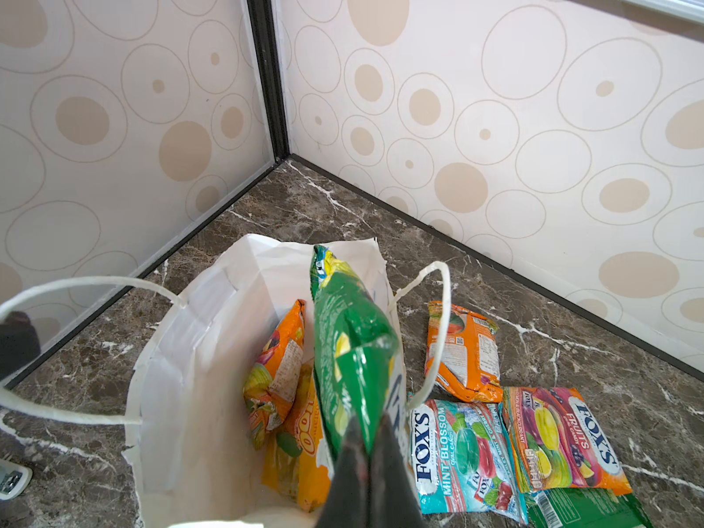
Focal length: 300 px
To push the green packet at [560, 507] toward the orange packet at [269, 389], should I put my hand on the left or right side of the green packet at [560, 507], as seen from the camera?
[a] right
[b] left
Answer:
[a] right
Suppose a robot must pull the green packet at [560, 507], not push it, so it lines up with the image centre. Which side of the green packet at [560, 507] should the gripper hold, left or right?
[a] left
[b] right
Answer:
[a] left
